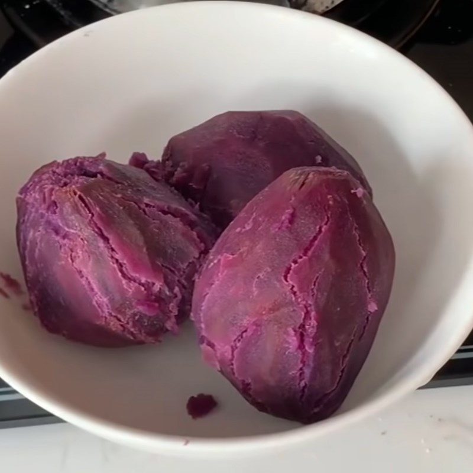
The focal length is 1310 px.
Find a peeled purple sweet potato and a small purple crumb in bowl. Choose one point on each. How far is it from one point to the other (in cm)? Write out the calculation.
Peeled purple sweet potato: pixel (296, 293), depth ≈ 48.1 cm
Small purple crumb in bowl: pixel (200, 405), depth ≈ 52.8 cm
Difference across the image ≈ 6.0 cm
Depth difference = 52.8 - 48.1 = 4.7 cm
Distance = √(difference across the image² + depth difference²) = √(6.0² + 4.7²) = 7.6 cm
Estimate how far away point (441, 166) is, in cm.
56.4
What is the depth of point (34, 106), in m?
0.59
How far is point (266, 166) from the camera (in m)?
0.54
